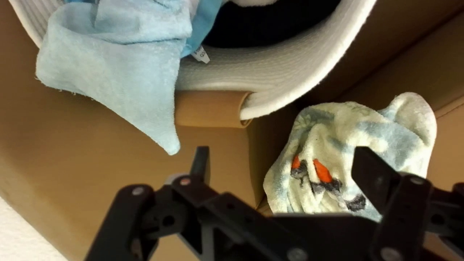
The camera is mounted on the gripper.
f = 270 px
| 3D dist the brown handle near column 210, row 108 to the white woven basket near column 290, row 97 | 71 millimeters |
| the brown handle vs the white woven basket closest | the white woven basket |
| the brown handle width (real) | 34 millimeters |
